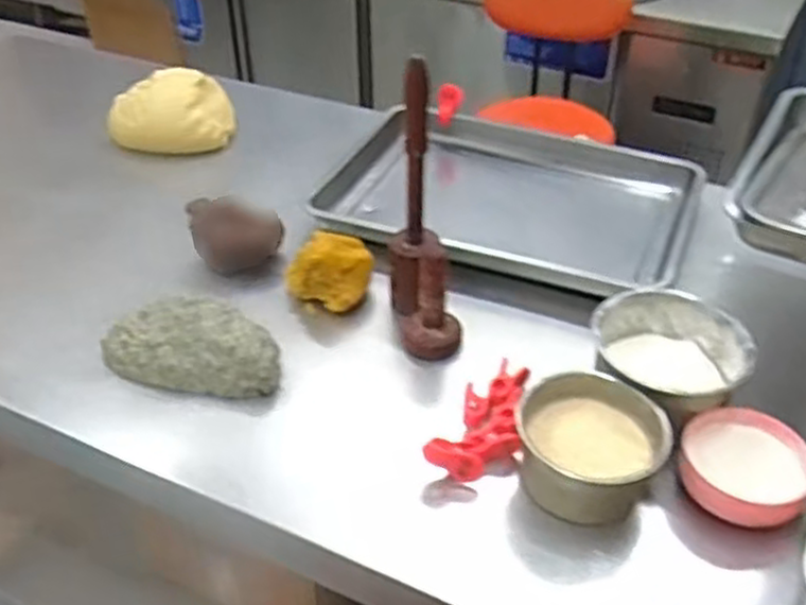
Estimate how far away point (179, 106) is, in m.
1.28
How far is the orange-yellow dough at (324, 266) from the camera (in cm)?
99.9
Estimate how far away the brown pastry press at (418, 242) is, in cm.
87.9
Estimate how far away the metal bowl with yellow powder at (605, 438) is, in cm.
77.4
